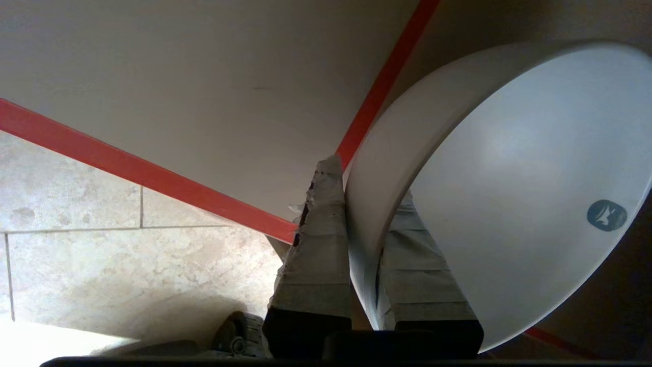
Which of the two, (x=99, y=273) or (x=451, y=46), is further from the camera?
(x=99, y=273)

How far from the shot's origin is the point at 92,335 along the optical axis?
1.996ft

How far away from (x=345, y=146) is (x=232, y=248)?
579 mm

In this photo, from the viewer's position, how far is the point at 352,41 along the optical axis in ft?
0.504

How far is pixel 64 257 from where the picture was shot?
0.551 metres

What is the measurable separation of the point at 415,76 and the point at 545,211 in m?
0.097

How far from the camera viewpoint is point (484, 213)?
0.181 metres

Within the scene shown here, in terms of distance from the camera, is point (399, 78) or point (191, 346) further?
point (191, 346)

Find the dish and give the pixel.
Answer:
(509, 167)

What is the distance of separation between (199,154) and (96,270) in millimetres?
595

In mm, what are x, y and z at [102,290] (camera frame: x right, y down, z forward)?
(-402, 185, 593)

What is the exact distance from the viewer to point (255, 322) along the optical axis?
2.186ft

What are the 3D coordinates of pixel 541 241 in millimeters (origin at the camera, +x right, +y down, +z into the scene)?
(114, 29, 173)

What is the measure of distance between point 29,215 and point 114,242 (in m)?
0.123

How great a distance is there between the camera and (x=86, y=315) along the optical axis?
1.948 feet

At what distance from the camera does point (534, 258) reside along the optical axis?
17.5cm

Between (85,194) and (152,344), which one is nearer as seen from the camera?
(85,194)

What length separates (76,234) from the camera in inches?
21.59
